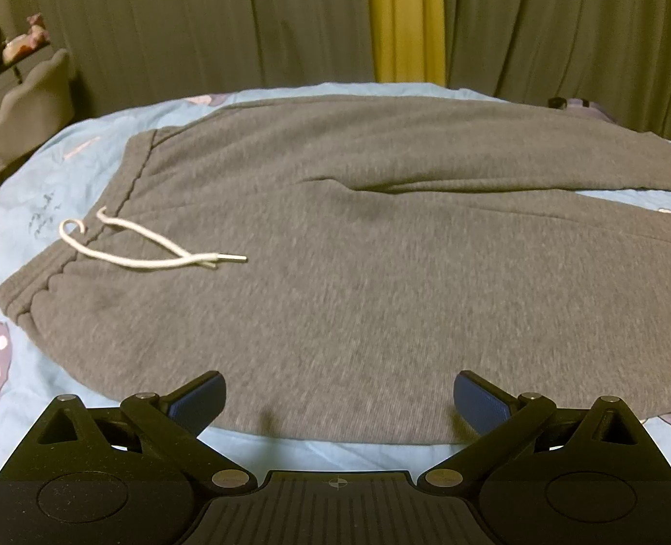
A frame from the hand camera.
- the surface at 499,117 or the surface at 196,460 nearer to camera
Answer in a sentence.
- Measured from the camera, the closer of the surface at 499,117 and the surface at 196,460 is the surface at 196,460.
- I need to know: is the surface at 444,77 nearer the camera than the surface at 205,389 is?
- No
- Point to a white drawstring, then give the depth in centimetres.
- 142,264, 26.4 centimeters
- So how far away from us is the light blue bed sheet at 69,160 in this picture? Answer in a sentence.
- The light blue bed sheet at 69,160 is at a depth of 42.8 centimeters.
